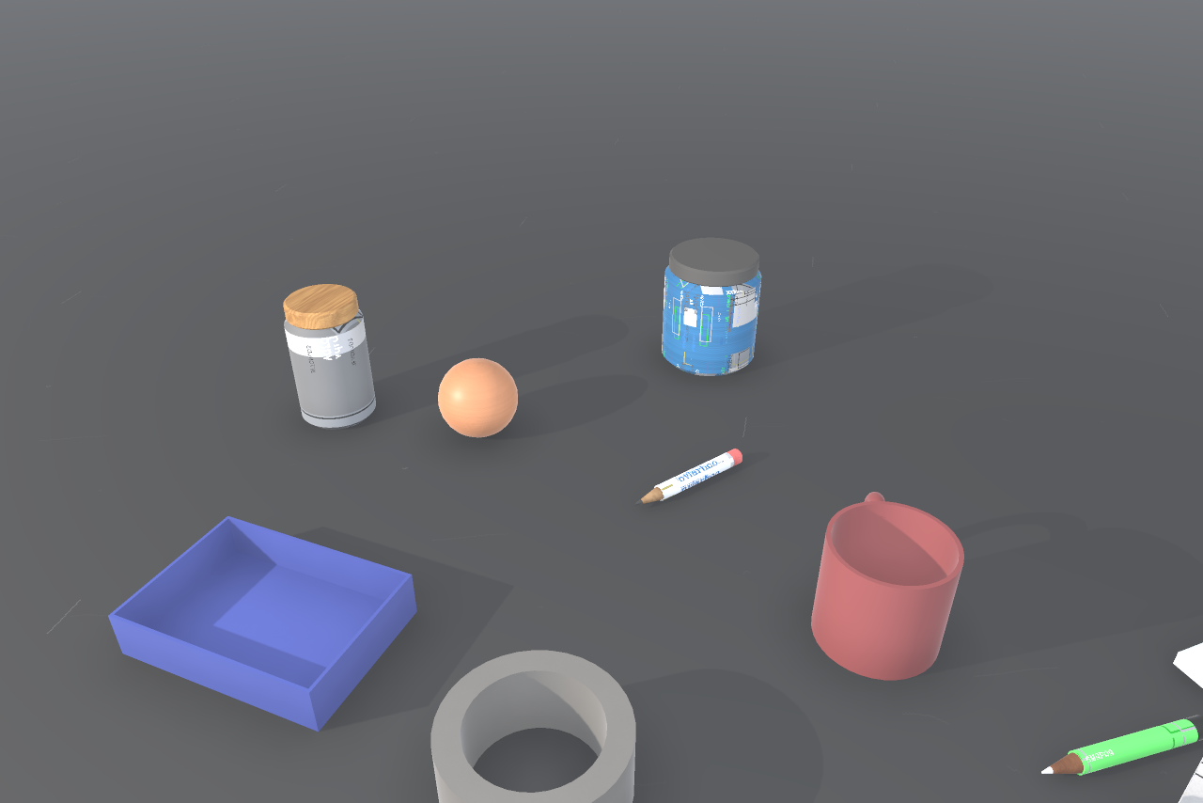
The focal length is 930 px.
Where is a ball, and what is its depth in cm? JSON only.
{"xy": [477, 398], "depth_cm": 74.9}
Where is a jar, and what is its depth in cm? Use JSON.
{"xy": [710, 306], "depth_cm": 83.3}
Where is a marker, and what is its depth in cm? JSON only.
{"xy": [1130, 747], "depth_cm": 51.5}
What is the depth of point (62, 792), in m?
0.504
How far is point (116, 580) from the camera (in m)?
0.643
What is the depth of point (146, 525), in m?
0.693
